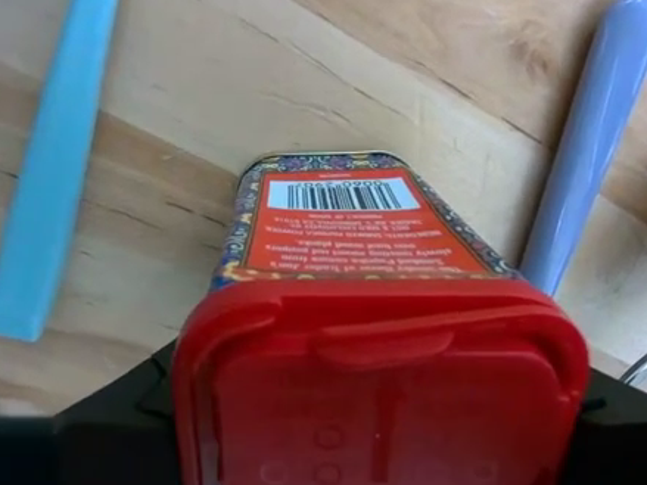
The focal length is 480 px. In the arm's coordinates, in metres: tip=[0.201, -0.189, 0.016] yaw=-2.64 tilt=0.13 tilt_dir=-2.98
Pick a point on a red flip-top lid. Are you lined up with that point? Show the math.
Red flip-top lid: at (360, 386)
Spot straight below the gripper: (319, 257)
Error right in the image ~ -0.010 m, after correcting for the viewing angle (in raw pixels, the point is right of the landing spot)
Error up in the image ~ 0.024 m, after correcting for the viewing angle (in raw pixels, the point is below the landing spot)
Image right, in the arm's axes = (cos(yaw), sin(yaw)) = (cos(-2.64), sin(-2.64)) = (-0.877, -0.481)
Image up, in the arm's axes = (-sin(yaw), cos(yaw)) = (0.481, -0.877)
Move = error right * image right + error up * image up = -0.010 * (-0.877, -0.481) + 0.024 * (0.481, -0.877) = (0.020, -0.016) m
New position = tip + move = (0.201, -0.189) + (0.020, -0.016) = (0.221, -0.205) m
Distance to move = sqrt(0.020**2 + (-0.016)**2) = 0.026 m
Lined up (within 0.02 m)? 0.026 >= 0.02, so no
